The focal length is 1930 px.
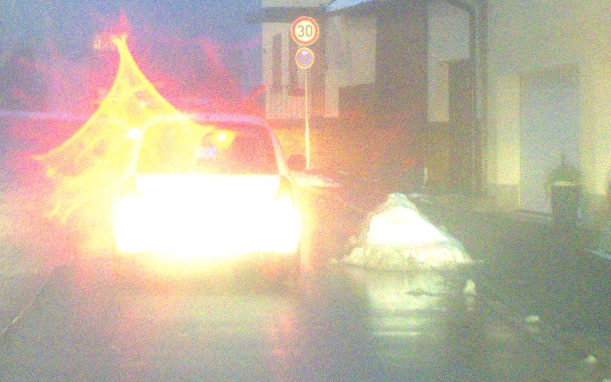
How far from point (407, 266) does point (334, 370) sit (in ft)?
21.7

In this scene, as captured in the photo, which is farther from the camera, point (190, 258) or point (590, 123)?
point (590, 123)

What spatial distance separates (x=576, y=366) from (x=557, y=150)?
17.3 meters

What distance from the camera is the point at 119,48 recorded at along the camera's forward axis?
237 feet

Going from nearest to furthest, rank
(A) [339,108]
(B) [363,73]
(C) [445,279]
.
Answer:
1. (C) [445,279]
2. (B) [363,73]
3. (A) [339,108]

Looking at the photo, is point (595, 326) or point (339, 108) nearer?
point (595, 326)

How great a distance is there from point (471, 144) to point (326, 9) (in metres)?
7.99

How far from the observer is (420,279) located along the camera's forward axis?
1790cm

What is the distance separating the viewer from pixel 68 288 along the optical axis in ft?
51.4

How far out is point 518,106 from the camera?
29626mm

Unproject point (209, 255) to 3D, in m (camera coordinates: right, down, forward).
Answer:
(-0.77, 0.52, 15.49)

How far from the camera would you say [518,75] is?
29.6 metres

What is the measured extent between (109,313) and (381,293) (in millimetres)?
5143

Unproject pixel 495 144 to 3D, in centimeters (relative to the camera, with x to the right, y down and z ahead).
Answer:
(299, -74, 3051)

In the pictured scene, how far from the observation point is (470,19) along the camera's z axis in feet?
105

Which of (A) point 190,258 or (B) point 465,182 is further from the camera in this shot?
(B) point 465,182

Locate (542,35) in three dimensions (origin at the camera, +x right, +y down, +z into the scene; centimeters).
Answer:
(337, -219, 2752)

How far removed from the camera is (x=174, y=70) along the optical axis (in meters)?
72.9

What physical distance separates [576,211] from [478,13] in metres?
8.13

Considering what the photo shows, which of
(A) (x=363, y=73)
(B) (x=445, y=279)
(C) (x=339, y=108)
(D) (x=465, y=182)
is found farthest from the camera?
(C) (x=339, y=108)

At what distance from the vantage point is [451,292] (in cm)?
1806

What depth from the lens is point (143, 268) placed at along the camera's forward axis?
15.6m

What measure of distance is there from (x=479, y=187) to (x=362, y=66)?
10.3 m
